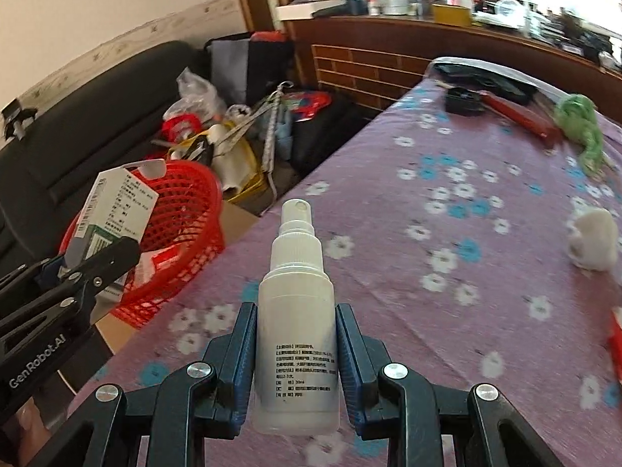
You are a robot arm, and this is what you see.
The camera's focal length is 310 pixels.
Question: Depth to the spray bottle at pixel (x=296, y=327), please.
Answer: 0.102 metres.

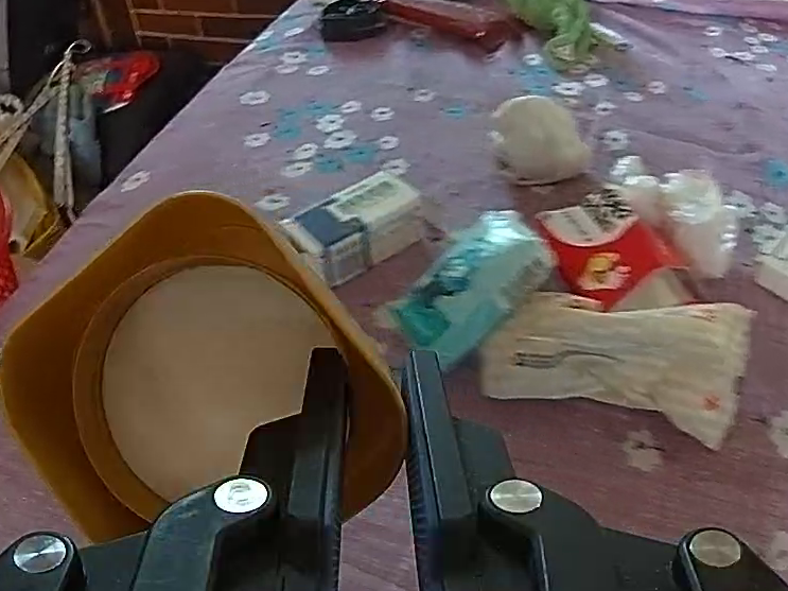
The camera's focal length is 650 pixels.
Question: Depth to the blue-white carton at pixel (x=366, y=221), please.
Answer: 0.359 metres.

